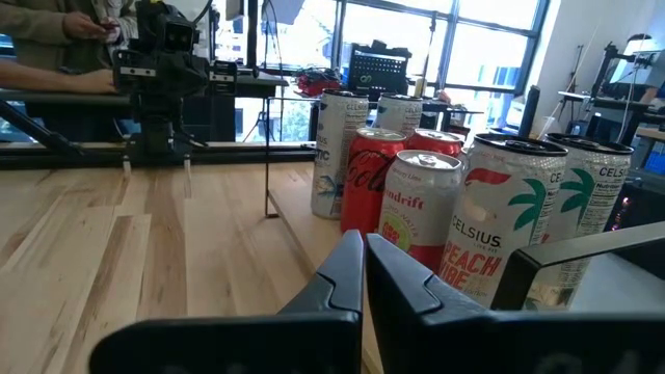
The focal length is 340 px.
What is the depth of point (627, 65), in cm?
281.4
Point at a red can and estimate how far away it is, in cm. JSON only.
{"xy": [377, 143], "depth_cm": 34.4}
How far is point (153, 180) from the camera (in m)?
0.610
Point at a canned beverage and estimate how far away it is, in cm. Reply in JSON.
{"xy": [345, 105], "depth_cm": 38.8}
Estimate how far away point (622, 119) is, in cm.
278.6
